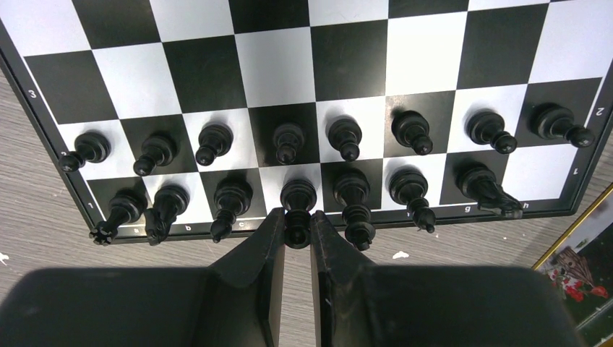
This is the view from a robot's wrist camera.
Work out how far the board at (x=275, y=65) is from the camera's viewpoint. Answer: Roughly 135 mm.
Can you measure the surface at (x=225, y=74) to the board at (x=275, y=65)? Answer: Roughly 22 mm.
Report the depth value at the surface at (x=329, y=158). Answer: Roughly 157 mm.
I want to know how far the surface at (x=329, y=158) is from the surface at (x=471, y=133). Answer: Roughly 67 mm.
What is the distance between the camera and the surface at (x=439, y=139)? Answer: Roughly 151 mm.
